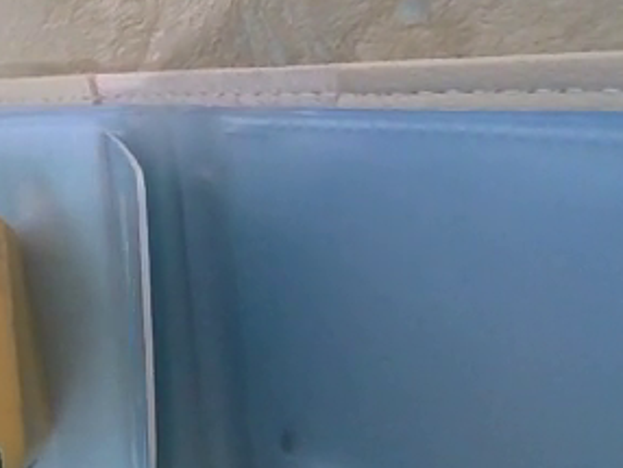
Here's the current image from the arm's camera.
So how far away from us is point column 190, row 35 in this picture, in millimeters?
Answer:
113 millimeters
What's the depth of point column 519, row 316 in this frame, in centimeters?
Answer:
9.3 centimeters
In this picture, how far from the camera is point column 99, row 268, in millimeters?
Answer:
130 millimeters
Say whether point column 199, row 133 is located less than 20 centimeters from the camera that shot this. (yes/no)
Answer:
Yes
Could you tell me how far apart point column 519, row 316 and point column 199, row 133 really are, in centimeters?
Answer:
4.6 centimeters
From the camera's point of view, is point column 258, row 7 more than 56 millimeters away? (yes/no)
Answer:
Yes
